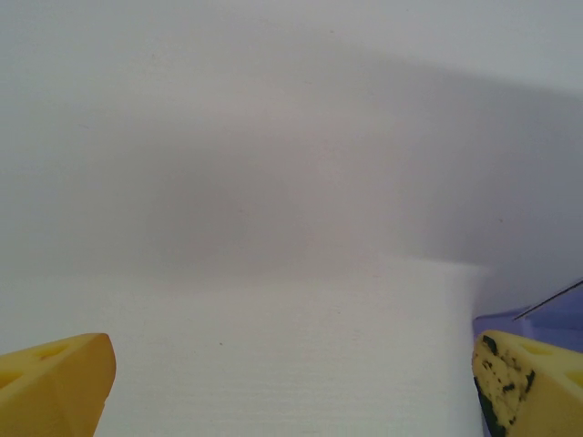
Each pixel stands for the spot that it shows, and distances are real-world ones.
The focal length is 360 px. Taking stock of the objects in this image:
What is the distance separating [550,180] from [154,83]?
304 millimetres

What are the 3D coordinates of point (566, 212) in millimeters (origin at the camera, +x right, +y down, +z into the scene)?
(214, -5, 272)

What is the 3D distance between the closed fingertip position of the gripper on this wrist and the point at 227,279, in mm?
119

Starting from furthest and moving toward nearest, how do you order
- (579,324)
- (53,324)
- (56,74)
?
(579,324), (56,74), (53,324)

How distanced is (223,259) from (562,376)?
0.553 feet

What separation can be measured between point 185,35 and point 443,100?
19.9 cm

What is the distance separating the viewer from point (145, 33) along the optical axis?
242 millimetres

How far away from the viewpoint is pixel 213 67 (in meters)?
0.245

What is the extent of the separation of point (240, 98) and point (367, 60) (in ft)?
0.351

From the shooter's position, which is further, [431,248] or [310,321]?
[431,248]

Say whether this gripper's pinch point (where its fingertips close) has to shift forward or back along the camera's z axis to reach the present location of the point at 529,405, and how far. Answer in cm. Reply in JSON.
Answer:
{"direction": "back", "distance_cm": 2.1}

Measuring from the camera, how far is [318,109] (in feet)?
0.829

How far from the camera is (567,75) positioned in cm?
31.8

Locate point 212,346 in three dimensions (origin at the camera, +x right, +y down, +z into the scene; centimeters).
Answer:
(-4.1, 7.0, 19.5)

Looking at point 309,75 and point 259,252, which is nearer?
point 259,252

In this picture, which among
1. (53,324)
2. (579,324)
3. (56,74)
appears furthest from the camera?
(579,324)

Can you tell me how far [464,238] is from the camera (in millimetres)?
247

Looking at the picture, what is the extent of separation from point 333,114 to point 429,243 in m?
0.111

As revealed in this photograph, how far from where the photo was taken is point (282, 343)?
7.98 inches

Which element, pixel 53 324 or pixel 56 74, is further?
pixel 56 74

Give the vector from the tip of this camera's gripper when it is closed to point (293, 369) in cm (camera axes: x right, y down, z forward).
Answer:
(0.1, 5.0, 10.7)

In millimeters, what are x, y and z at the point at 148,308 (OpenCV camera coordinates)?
(-76, 49, 194)

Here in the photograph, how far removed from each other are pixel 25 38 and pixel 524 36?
395mm

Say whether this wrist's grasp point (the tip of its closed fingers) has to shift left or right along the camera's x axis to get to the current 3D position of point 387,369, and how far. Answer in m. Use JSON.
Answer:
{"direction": "right", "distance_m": 0.057}

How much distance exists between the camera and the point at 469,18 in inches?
12.31

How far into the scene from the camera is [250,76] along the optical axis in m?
0.249

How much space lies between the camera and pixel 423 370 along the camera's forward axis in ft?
0.703
